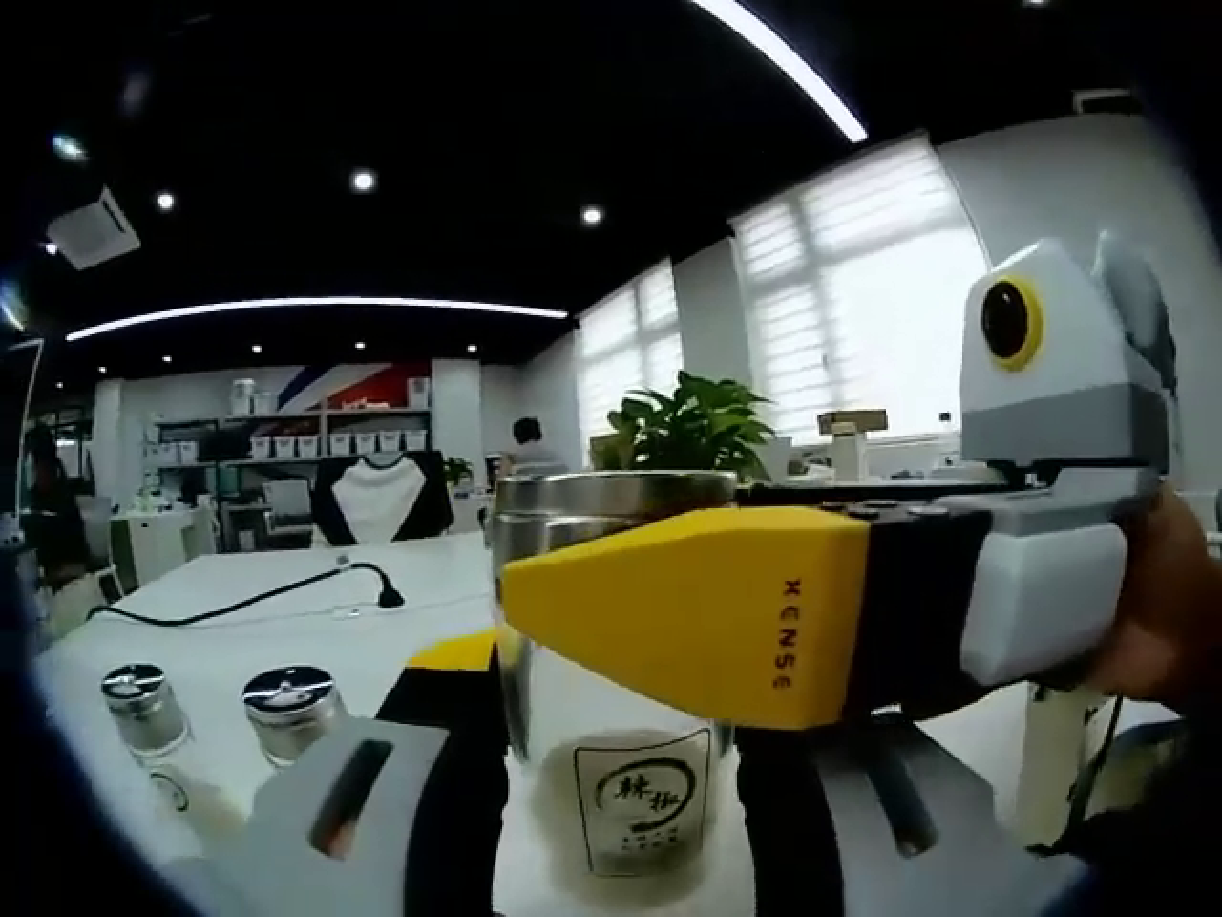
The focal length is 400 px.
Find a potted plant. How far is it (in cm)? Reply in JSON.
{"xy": [703, 425], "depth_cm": 81.5}
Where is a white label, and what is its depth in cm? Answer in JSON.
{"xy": [632, 799], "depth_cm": 6.3}
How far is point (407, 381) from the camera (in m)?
4.606
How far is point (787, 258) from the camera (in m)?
2.261
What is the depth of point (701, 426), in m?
0.818
